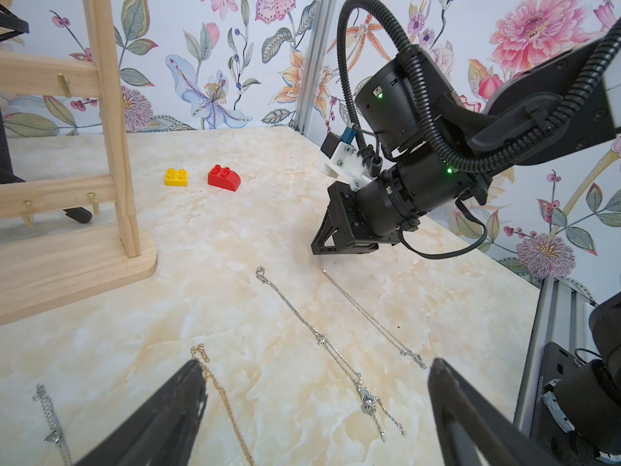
| the gold hook at (63, 80) horizontal offset from tool tip | Left 18.1cm. |
| the pale wooden jewelry display stand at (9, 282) side relative to gripper (left/right) | Left. |
| the gold hook at (63, 80) forward separation from the fingertips along the tool axis | 14.8cm. |
